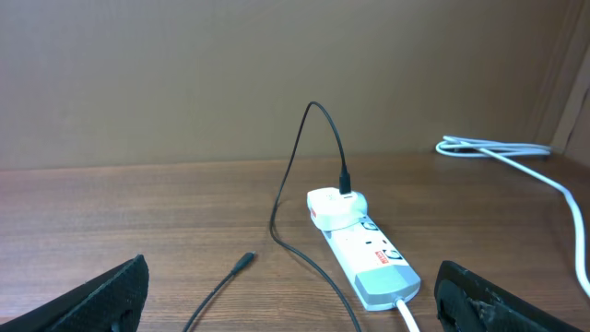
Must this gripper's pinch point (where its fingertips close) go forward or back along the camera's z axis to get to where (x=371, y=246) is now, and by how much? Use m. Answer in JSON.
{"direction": "forward", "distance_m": 0.244}

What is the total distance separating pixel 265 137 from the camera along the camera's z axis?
2.032 feet

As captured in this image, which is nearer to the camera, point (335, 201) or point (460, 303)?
point (460, 303)

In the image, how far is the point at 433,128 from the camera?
24.16 inches

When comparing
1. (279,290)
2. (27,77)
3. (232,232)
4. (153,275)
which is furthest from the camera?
(27,77)

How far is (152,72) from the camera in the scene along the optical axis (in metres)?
0.560

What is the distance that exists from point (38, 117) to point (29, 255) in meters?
0.342

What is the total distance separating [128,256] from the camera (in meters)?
0.379

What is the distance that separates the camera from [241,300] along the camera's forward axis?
0.310m

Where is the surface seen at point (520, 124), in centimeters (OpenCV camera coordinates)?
(47.2, -8.3, 61.1)

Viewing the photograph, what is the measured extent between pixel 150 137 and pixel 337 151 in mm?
391

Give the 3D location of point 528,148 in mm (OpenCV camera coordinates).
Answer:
(481, -33, 601)

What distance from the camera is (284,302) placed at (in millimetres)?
304

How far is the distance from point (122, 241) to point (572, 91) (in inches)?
32.78

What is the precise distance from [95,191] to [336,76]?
49.4 centimetres

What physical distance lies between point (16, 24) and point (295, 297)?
658 mm

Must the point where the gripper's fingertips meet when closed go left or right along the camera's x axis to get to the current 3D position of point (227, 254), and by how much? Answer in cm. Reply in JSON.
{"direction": "left", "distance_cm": 8.1}

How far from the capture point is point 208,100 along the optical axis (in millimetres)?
585

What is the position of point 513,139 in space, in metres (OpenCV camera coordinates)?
(0.469, -0.053, 0.625)

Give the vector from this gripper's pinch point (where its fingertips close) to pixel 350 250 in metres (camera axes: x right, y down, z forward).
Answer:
(0.066, 0.062, 0.243)

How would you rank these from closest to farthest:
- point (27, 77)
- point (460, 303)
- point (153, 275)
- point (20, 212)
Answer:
point (460, 303), point (153, 275), point (20, 212), point (27, 77)

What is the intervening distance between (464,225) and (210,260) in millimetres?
339

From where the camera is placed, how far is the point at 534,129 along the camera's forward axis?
61.5 centimetres

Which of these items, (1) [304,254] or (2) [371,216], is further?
(2) [371,216]

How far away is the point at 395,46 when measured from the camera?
54.4 centimetres

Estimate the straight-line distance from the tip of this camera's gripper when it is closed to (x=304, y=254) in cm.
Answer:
28.4

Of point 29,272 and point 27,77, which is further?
point 27,77
